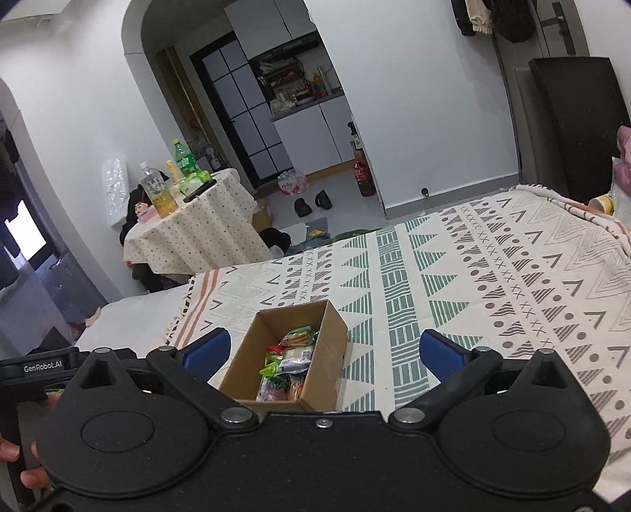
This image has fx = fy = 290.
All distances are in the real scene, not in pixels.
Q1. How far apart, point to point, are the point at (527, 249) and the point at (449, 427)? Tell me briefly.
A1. Around 0.595 meters.

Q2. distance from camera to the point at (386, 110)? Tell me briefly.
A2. Depth: 1.399 meters.

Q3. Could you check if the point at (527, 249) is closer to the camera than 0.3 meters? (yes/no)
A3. No.

